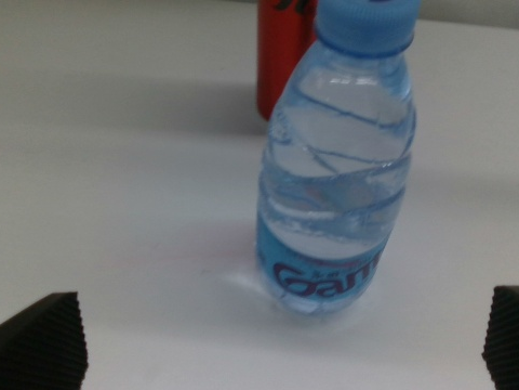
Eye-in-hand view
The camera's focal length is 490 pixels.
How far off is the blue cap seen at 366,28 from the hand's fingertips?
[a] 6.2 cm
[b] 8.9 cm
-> b
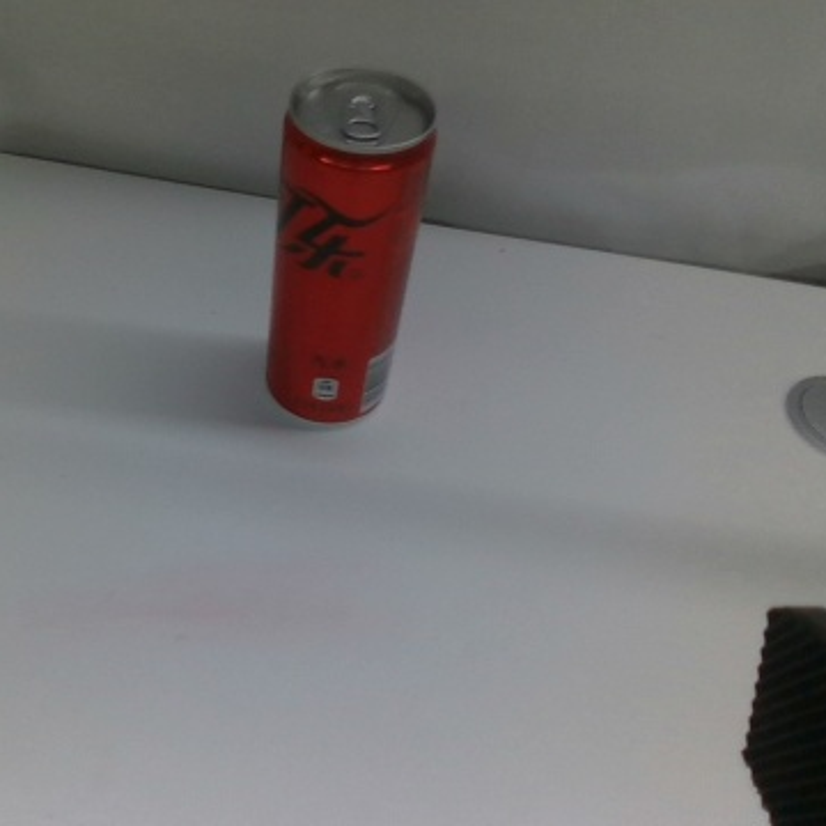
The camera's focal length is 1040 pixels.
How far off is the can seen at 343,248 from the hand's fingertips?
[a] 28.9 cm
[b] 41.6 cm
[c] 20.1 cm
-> a
